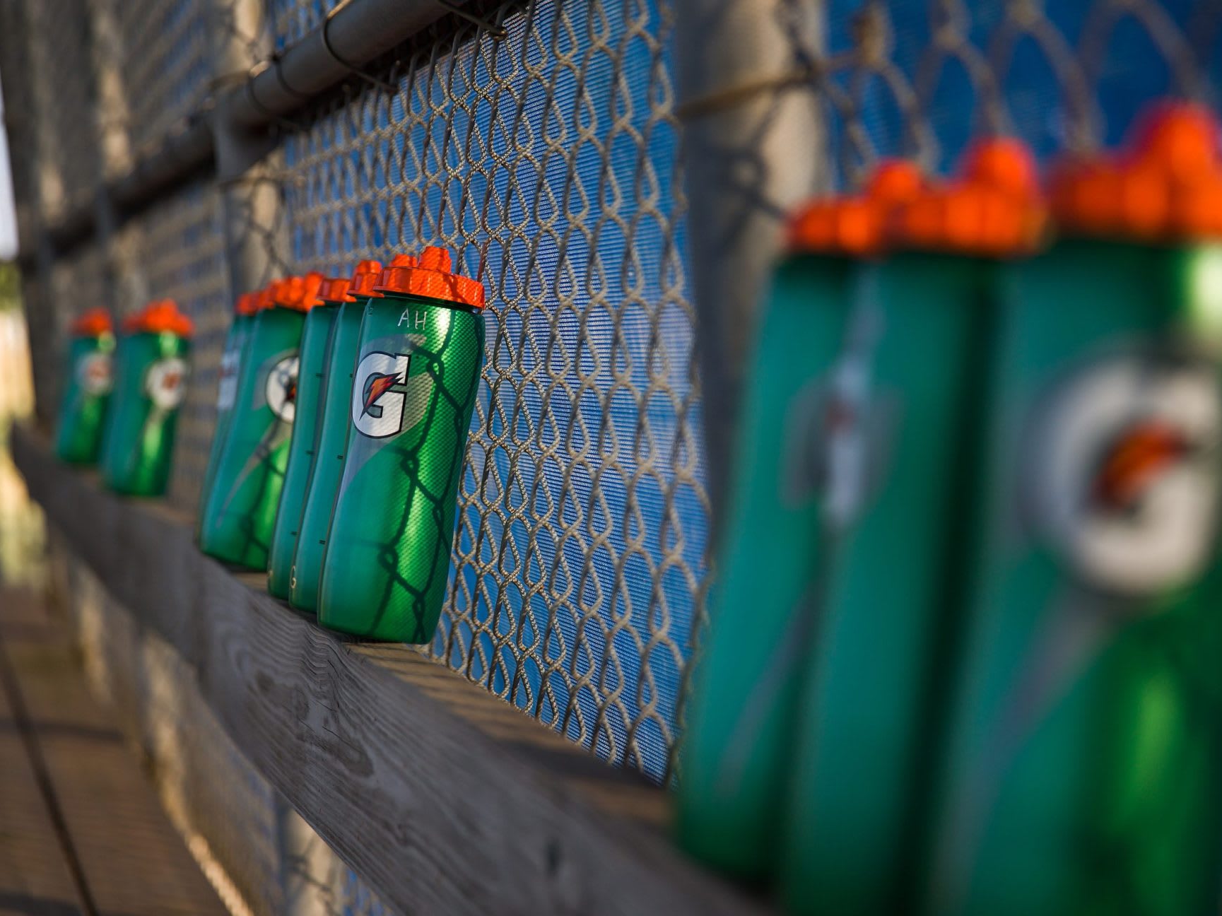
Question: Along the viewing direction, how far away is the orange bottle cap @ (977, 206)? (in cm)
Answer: Roughly 55.5 cm.

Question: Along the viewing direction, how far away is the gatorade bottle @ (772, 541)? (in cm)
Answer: 61.7 cm.

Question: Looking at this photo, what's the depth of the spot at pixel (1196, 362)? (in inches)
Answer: Estimated at 19.8 in.

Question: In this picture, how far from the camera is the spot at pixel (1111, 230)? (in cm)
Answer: Its depth is about 50.9 cm.

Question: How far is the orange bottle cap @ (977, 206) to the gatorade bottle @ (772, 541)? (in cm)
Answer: Estimated: 14.3 cm.

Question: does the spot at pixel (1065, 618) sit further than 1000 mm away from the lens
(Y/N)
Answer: N

